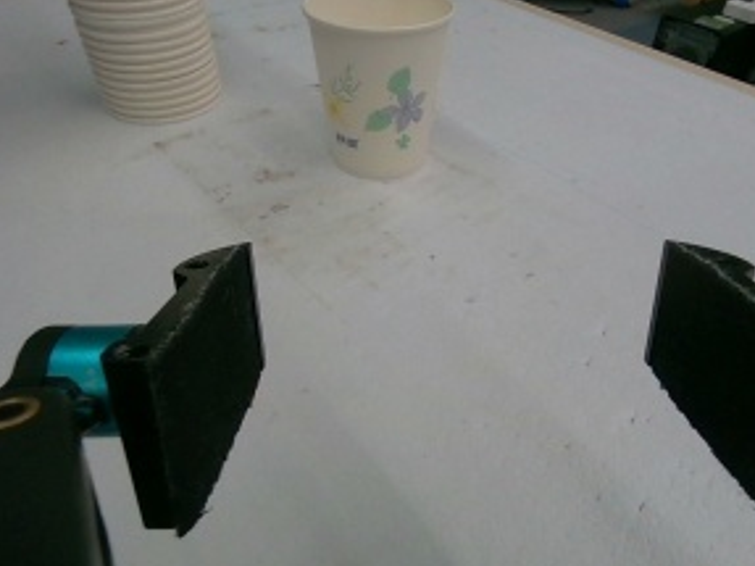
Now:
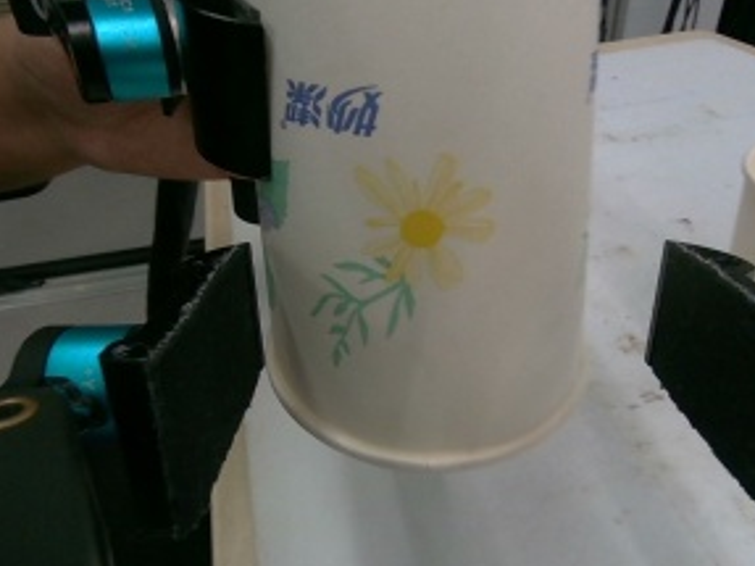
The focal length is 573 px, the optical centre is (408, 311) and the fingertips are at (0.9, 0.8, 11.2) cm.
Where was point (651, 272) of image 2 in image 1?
[287, 125]
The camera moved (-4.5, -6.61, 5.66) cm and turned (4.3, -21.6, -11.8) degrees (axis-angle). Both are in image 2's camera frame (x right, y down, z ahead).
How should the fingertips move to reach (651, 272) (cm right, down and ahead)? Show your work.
In image 1: (287, 125)
Lens distortion: small
Without the rotation = (287, 125) rotated by (-4.3, 21.6, 11.8) degrees = (540, 173)
Shift in x = 540 - 651 = -111 px
Pixels from centre = 540 - 408 = 132 px
Depth = (focal length · move right - pixels from centre · move ahead) / shift = (573 · (-4.5) - 132 · 5.66) / (-111) = (-2578.5 - 747.12) / (-111) = -3325.62 / (-111) = 30.0 cm
Right of the camera = (x - centre x) · depth / focal length = (651 - 408) · 30.0 / 573 = 12.7 cm
Down from the camera = (y - centre y) · depth / focal length = (272 - 311) · 30.0 / 573 = -2.0 cm
From the fingertips = (right, down, depth) - fingertips = (12.7, -2.0, 30.0) - (0.9, 0.8, 11.2) = (11.8, -2.8, 18.8) cm
Between the fingers? no
